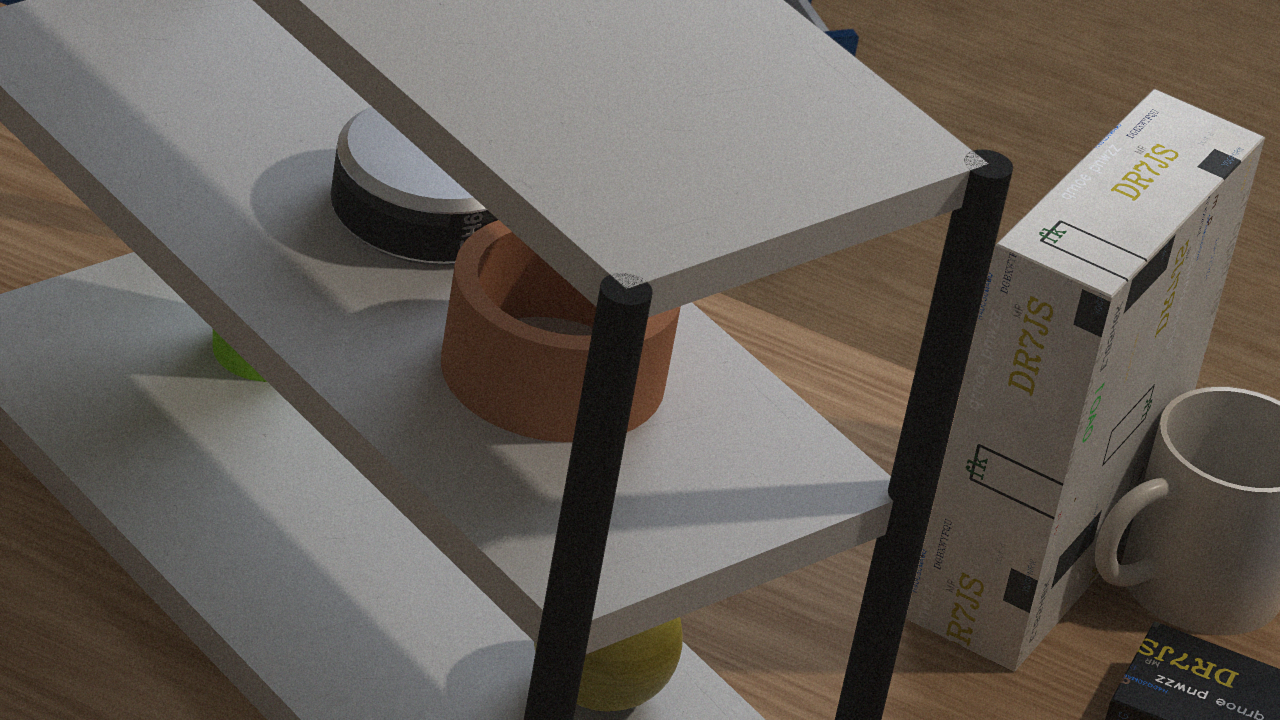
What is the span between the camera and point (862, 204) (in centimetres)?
174.7

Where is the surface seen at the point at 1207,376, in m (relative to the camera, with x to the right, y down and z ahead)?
(0.482, 0.014, 3.880)

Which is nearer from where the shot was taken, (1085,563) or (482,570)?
(482,570)

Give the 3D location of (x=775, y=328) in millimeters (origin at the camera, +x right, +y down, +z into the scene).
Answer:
(67, -16, 2275)

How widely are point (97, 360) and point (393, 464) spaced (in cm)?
33.8

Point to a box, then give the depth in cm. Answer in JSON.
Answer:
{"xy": [1079, 371], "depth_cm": 198.9}

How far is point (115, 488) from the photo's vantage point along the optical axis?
2.071m

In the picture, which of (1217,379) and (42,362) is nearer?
(42,362)

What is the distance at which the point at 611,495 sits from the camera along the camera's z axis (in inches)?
68.16

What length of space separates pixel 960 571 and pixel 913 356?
1.769m

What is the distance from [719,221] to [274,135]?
13.98 inches

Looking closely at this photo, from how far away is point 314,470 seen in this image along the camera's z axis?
6.898 ft

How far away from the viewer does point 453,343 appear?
74.05 inches

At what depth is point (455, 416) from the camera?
6.159ft

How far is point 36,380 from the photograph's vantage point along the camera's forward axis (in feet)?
6.972

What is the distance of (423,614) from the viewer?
80.02 inches

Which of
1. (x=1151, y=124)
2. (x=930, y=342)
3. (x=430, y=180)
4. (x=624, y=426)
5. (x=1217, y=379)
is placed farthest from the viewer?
(x=1217, y=379)

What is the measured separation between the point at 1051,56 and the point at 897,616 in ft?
7.836
